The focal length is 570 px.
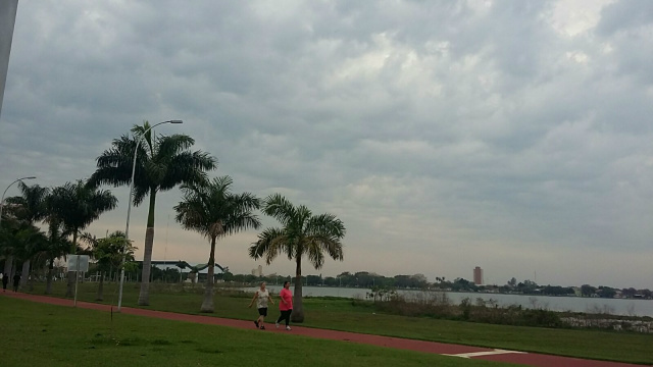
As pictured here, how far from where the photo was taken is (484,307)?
37.3m

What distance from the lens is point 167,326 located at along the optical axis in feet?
62.1

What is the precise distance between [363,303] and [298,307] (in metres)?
22.9

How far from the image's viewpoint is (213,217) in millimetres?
32094

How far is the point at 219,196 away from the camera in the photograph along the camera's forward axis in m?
32.4

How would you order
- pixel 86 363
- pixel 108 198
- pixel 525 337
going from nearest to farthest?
pixel 86 363 < pixel 525 337 < pixel 108 198

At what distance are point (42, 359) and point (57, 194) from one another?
129ft

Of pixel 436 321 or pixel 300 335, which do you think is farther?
pixel 436 321

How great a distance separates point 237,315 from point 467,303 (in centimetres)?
1710

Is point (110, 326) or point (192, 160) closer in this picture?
point (110, 326)

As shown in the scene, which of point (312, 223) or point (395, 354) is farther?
point (312, 223)

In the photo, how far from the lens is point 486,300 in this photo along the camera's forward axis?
41.7 metres

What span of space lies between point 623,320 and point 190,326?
25.9 meters

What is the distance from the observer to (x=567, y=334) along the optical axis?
26656mm

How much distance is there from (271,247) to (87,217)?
25.9m

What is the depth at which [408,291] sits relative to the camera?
45500 mm

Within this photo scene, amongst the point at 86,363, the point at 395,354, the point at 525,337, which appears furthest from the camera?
the point at 525,337

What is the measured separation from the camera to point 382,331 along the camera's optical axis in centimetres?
2358

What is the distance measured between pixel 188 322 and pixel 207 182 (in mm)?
14274

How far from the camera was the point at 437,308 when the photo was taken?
38844mm

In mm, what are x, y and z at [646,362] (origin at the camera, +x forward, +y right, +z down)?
(17016, 9592, 5370)

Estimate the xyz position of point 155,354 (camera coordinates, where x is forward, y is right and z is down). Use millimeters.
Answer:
(11961, -3602, 3602)

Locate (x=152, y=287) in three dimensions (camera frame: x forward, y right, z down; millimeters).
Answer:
(66312, -20330, 12222)
